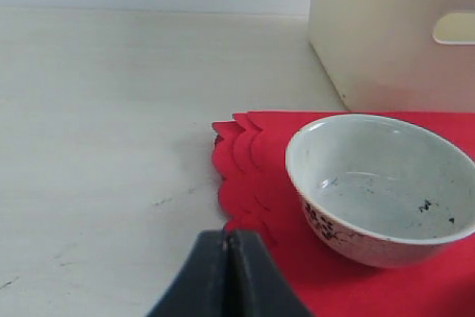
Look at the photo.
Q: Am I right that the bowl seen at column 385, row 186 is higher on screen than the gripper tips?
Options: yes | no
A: yes
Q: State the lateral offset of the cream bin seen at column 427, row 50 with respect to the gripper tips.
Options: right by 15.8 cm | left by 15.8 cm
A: right by 15.8 cm
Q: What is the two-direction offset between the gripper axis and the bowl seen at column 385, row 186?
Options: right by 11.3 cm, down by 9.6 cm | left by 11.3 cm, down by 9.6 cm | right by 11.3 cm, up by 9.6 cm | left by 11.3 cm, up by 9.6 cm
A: right by 11.3 cm, down by 9.6 cm
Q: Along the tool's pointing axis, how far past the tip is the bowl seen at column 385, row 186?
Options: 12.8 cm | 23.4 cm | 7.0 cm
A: 23.4 cm
